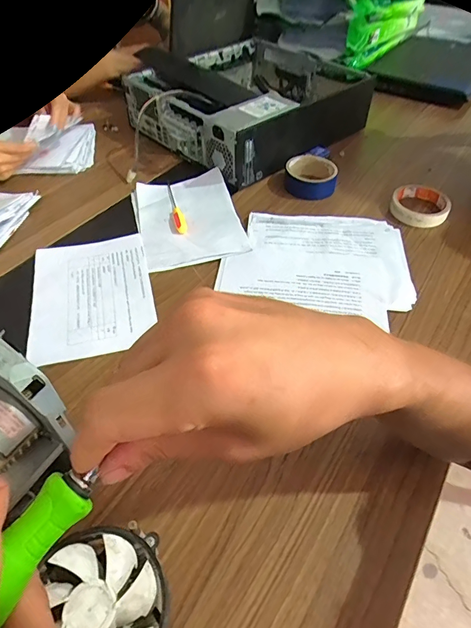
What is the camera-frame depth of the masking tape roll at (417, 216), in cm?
63.4
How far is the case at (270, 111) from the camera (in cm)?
80.5
